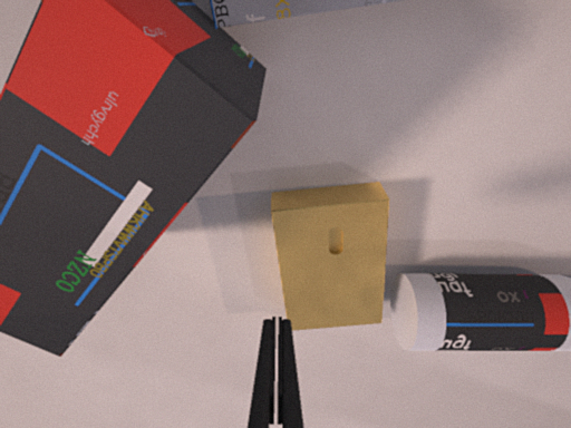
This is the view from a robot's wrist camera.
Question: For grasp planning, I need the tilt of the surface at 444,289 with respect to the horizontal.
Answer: 80 degrees.

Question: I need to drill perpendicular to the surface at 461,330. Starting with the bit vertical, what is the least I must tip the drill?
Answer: 19 degrees.

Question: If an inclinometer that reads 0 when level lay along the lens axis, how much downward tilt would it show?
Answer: 59 degrees.

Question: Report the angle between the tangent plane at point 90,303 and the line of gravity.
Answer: 90 degrees.

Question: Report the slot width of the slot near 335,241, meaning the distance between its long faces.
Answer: 0.3 in.

